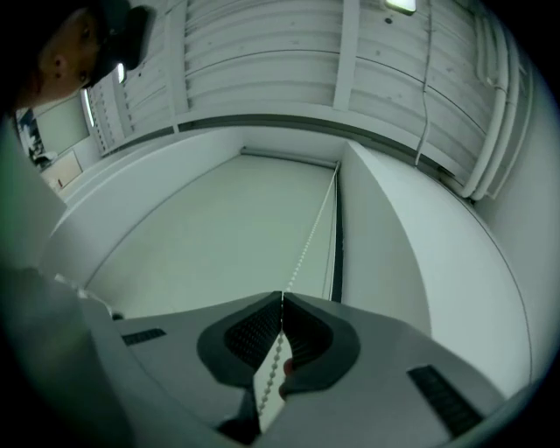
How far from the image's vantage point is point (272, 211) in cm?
48.9

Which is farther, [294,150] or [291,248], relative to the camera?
[294,150]

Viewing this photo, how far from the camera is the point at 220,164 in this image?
793 millimetres

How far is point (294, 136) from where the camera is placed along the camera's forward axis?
84.2cm

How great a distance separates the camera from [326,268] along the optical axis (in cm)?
34.4

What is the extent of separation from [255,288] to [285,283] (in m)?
0.073

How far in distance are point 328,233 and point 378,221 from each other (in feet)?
0.677

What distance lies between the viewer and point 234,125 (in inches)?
44.70

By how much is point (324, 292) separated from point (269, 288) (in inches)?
5.27

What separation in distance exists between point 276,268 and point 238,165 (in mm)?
711

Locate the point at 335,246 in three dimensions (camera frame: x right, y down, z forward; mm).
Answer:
(176, 75, 406)

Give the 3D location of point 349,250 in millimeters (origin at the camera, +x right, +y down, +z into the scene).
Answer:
(200, 81, 357)

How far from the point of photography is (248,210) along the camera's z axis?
483 millimetres

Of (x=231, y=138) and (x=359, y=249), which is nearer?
(x=359, y=249)

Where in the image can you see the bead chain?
[311,236]

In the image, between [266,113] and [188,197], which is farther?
[266,113]

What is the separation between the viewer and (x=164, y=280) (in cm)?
26.7

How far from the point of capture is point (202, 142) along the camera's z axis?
0.615 meters
